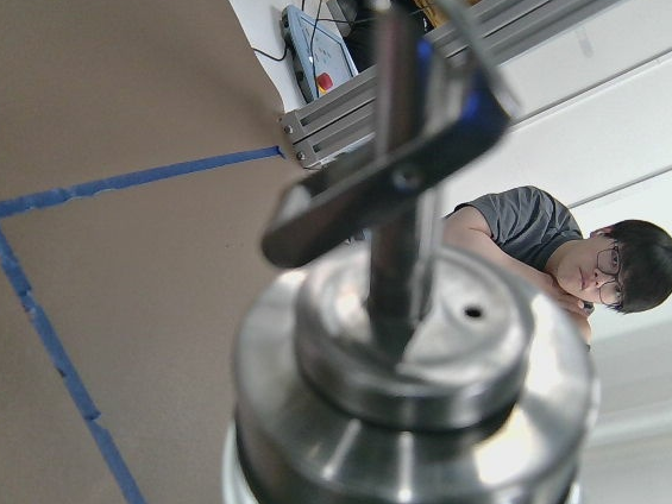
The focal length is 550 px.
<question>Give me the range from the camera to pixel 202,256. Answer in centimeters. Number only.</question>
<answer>43.7</answer>
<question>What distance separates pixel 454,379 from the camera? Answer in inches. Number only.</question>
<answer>4.7</answer>
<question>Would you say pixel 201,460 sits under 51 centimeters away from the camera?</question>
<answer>yes</answer>
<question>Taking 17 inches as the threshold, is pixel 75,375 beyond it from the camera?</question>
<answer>no</answer>
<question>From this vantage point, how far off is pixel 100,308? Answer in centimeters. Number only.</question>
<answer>33.8</answer>
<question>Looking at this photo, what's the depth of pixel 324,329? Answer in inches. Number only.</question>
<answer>5.1</answer>
